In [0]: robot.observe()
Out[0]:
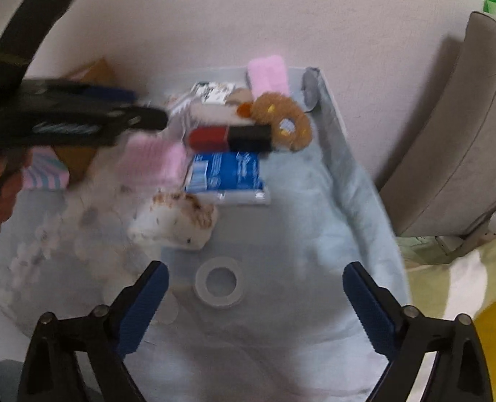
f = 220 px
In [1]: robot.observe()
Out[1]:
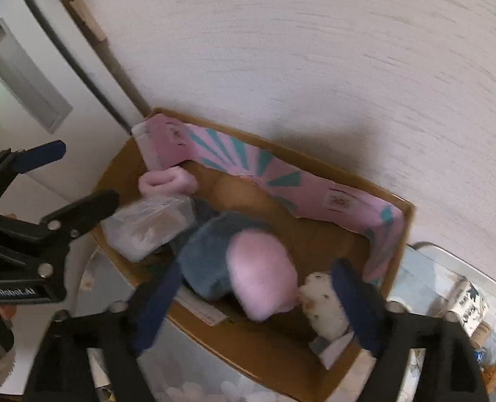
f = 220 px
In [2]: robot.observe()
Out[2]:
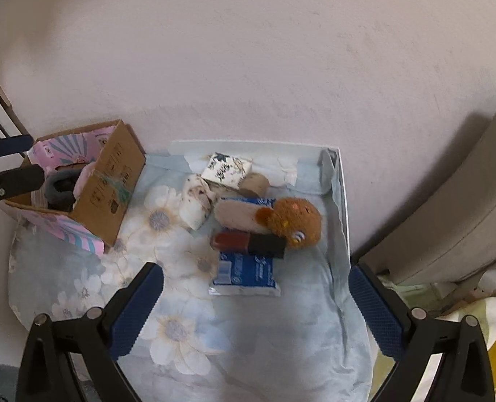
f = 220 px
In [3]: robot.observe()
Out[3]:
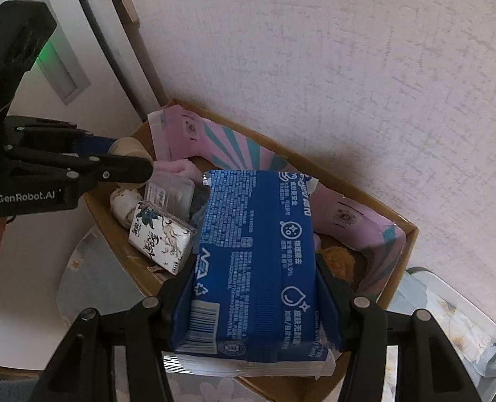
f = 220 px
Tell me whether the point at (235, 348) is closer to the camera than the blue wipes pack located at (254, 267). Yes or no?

yes

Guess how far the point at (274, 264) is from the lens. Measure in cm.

9.9 cm

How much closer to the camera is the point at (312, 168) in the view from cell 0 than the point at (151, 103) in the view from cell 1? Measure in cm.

4.5 cm

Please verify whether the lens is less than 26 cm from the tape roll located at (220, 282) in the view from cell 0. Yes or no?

yes

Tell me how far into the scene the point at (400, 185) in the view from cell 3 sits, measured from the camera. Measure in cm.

18.1 cm

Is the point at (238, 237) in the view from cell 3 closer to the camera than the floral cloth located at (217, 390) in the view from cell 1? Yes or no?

yes

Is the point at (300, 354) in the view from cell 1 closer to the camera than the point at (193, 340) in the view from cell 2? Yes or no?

yes

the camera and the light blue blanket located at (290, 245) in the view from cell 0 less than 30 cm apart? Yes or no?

yes

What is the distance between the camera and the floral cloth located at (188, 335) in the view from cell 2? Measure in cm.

22.2 cm

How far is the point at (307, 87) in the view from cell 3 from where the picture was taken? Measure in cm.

18.3 cm

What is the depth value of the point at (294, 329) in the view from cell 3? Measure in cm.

8.0 cm

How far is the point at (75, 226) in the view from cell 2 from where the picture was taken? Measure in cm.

22.8 cm

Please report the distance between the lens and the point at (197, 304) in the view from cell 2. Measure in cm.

24.0 cm

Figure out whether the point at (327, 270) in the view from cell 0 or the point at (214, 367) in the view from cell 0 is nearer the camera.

the point at (214, 367) in the view from cell 0

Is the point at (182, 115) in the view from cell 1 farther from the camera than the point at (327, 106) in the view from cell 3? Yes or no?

yes

